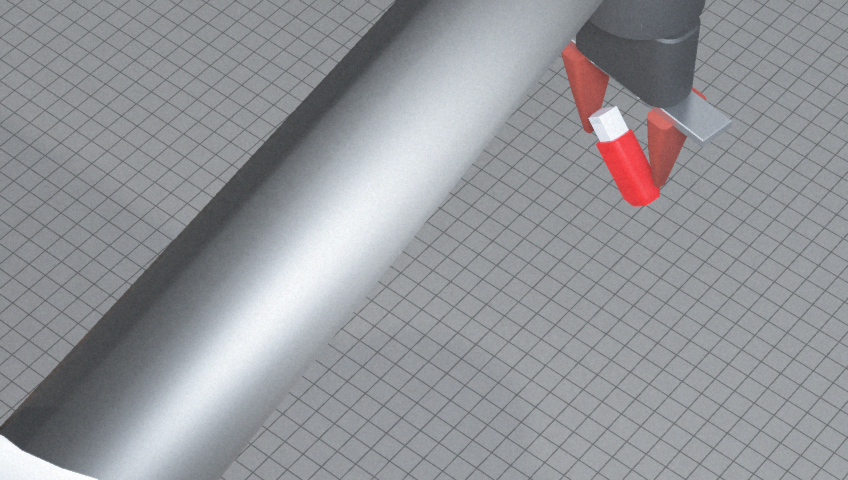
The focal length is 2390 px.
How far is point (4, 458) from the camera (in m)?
0.724
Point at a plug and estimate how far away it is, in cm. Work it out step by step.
Position in the image: (624, 157)
Edges: (600, 109), (647, 204)
Apparent size = sqrt((647 - 600)^2 + (204 - 109)^2) = 106 px
True size ≈ 5.9 cm
Depth = focal length * true size / apparent size = 2390 * 5.9 / 106 = 133.0 cm
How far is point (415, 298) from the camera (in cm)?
234.2
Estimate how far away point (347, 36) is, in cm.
257.0
